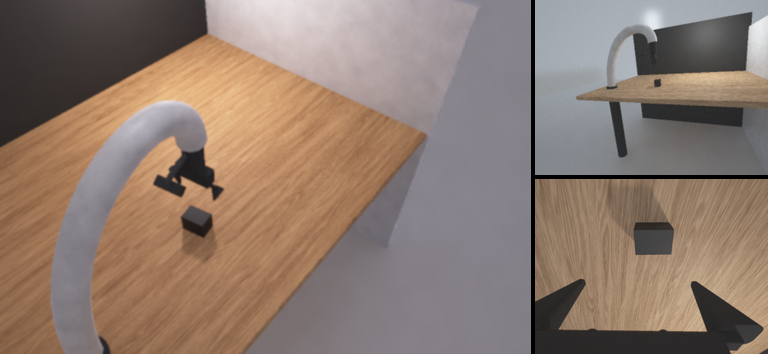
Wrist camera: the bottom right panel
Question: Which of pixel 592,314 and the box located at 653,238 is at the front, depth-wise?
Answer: That would be the box located at 653,238.

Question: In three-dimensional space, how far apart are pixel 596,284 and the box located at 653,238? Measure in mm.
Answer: 218 mm or so.

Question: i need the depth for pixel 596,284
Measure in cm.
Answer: Roughly 31.9 cm.

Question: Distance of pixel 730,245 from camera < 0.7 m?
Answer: yes

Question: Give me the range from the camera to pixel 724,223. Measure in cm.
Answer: It's 24.2 cm away.

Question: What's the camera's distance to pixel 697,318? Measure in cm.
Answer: The camera is 42.6 cm from pixel 697,318.

